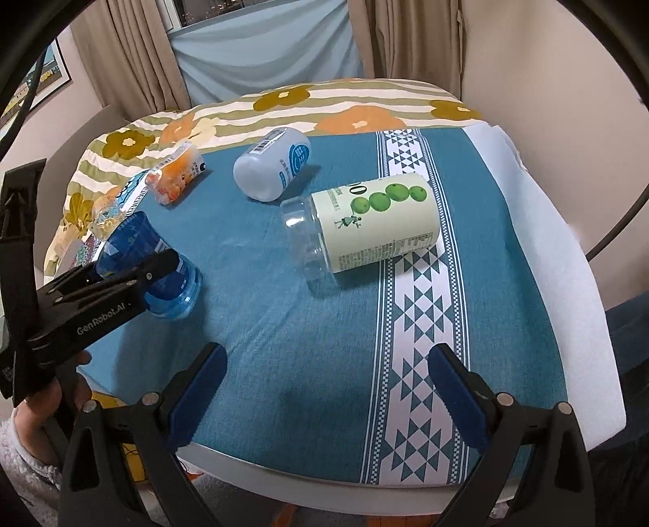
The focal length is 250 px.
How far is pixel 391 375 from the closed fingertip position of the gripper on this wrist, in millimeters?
59

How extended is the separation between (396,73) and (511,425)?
151.0cm

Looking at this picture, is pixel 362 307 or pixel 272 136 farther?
pixel 272 136

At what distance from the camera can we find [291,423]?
14.7 cm

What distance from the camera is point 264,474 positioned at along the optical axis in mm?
128

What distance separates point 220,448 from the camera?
140 millimetres

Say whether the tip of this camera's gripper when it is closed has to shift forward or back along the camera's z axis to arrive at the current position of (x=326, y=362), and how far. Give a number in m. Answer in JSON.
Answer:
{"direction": "forward", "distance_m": 0.038}

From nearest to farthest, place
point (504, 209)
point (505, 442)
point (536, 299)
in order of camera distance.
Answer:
point (505, 442), point (536, 299), point (504, 209)

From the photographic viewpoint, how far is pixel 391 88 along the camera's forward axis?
80.4cm

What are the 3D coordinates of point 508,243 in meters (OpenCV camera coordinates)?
(0.172, -0.031, 0.187)

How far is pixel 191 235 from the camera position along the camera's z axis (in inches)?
10.09

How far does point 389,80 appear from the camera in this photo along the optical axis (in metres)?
0.868

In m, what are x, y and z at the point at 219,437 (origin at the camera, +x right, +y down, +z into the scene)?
(-0.078, 0.119, 0.145)

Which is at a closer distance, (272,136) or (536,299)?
(536,299)

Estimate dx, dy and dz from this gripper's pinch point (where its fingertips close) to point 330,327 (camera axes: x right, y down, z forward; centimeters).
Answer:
(0.3, 0.1, 5.1)

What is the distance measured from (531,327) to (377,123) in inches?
28.65

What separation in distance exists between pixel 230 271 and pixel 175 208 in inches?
6.60

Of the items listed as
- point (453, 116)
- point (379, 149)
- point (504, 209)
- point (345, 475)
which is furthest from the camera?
point (453, 116)

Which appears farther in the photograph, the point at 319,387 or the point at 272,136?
the point at 272,136

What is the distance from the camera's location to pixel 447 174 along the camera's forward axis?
0.812 ft

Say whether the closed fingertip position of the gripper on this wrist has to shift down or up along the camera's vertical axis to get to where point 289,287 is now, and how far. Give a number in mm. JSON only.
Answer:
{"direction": "up", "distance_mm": 27}

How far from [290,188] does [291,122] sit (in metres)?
0.647

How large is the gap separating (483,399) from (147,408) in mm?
111

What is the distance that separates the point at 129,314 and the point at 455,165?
0.347 meters

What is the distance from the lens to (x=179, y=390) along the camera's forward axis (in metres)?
0.069

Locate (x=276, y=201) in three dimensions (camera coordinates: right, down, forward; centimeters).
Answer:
(-5.2, -8.1, 25.7)

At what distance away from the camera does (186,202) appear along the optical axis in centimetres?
29.4
